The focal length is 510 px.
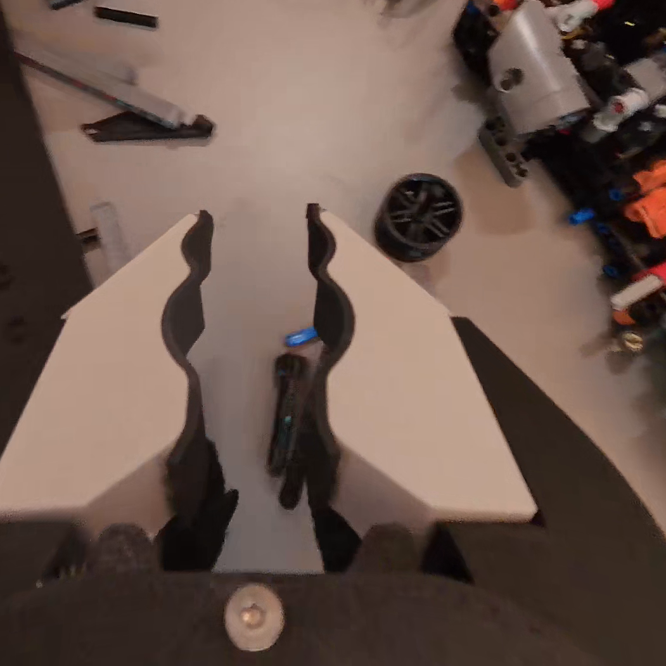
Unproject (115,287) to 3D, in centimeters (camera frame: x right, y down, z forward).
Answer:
(-4.3, -0.9, 9.5)

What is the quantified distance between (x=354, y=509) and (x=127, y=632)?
36 mm

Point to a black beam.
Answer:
[288,419]

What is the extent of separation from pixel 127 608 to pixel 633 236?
22.3cm

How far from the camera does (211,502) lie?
0.623ft

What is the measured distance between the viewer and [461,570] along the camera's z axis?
2.60 inches

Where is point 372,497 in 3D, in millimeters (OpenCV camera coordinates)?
(4, 21, 74)

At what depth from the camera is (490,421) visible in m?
0.081

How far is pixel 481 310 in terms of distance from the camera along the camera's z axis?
0.701 feet

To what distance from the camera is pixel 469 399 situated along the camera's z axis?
0.275ft

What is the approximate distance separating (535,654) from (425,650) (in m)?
0.010

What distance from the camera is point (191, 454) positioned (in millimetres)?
72

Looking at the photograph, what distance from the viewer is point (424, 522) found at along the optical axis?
69 mm

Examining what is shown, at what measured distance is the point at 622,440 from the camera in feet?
0.698
